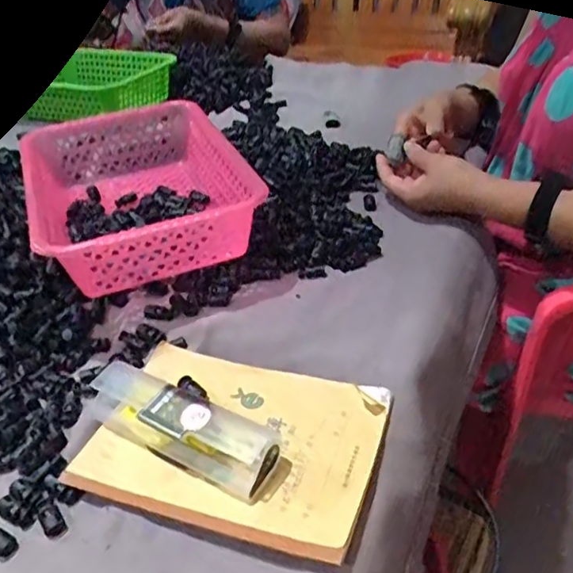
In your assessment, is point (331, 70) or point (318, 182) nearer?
point (318, 182)

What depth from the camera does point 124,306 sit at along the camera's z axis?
55.4 centimetres

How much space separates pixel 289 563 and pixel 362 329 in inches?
8.79

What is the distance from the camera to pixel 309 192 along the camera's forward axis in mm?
637

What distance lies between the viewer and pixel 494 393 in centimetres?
70.8

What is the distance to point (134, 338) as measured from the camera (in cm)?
52.1

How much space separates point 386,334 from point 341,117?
20.06 inches

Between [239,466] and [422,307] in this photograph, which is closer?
[239,466]

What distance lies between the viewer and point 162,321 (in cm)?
52.9

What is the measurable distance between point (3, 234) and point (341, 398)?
0.393 m

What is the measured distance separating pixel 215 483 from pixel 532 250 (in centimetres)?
46.7

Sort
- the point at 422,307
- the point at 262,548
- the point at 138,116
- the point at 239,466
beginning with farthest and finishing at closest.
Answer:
the point at 138,116, the point at 422,307, the point at 239,466, the point at 262,548

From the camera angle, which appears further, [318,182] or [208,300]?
[318,182]

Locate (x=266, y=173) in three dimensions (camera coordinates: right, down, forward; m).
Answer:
(-0.022, -0.129, 0.649)

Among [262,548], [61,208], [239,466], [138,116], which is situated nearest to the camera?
[262,548]

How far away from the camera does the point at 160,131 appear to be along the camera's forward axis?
729mm

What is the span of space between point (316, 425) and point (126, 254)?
9.02 inches

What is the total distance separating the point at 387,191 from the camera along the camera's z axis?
0.679m

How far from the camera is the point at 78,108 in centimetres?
97.2

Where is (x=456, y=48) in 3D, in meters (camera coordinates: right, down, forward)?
(0.445, -0.621, 1.481)

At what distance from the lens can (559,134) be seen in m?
0.553

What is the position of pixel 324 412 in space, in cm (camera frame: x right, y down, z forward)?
(2.9, 9.7, 43.8)

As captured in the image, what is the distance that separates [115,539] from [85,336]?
0.211 meters
